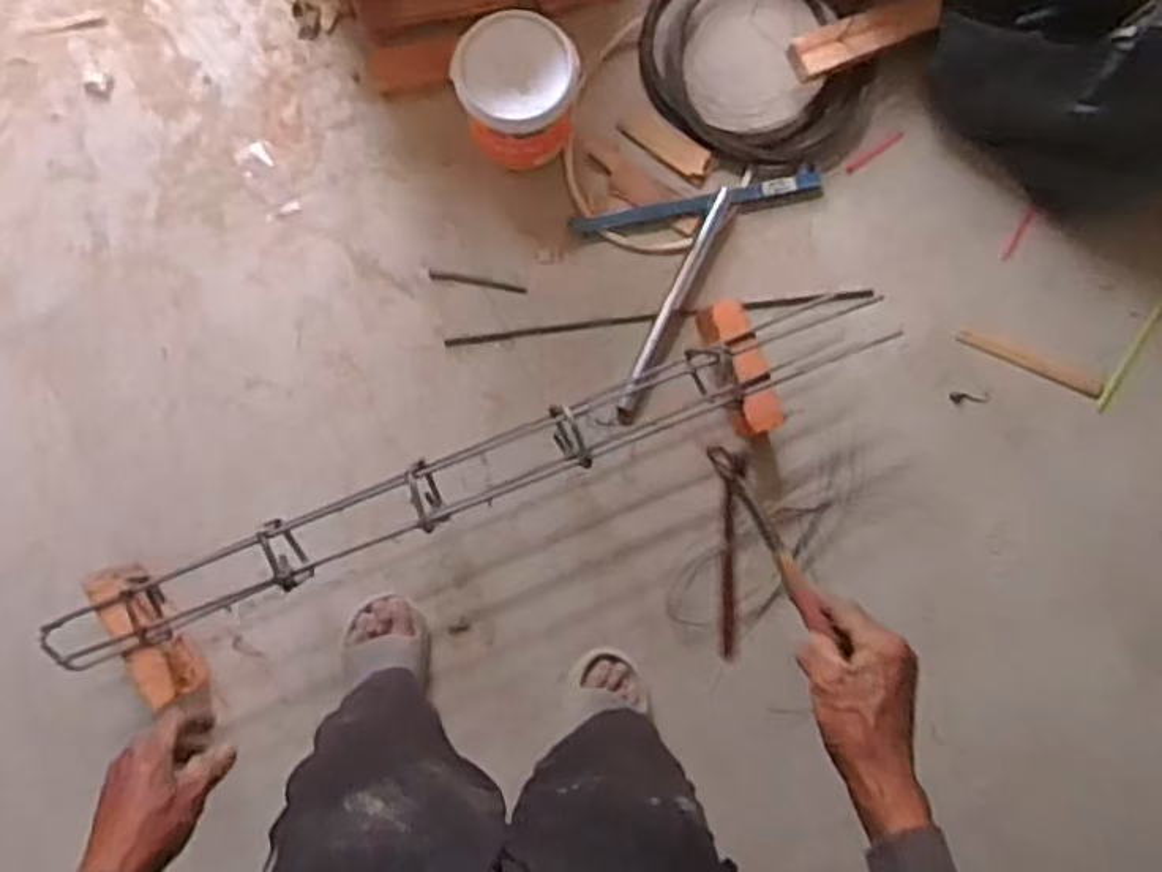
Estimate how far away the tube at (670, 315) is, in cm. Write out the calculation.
Opposite edges: (729, 188), (619, 422)
Actual size ≈ 37.1 cm
Apparent size = √((729 − 619)² + (422 − 188)²) = 259 px
Focal length ≈ 930 px
Depth = focal length × actual size ÷ apparent size = 930 × 37.1 ÷ 259 = 133.2 cm
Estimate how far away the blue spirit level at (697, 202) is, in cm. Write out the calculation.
Opposite edges: (569, 228), (821, 180)
Actual size ≈ 37.3 cm
Apparent size = √((821 − 569)² + (228 − 180)²) = 257 px
Depth = focal length × actual size ÷ apparent size = 930 × 37.3 ÷ 257 = 135.0 cm
